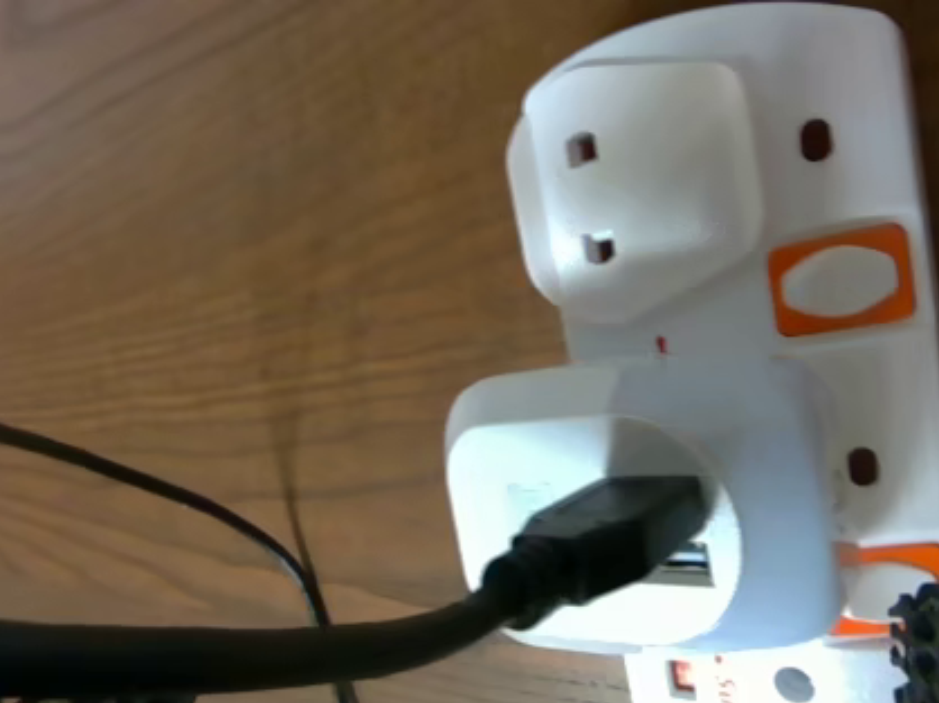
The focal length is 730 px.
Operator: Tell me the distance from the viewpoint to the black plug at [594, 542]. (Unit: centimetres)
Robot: 8.1 centimetres
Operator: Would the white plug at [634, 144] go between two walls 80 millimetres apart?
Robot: yes
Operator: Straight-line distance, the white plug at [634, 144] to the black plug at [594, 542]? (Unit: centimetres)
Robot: 7.9 centimetres
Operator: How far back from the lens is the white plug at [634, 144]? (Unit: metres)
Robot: 0.129 metres
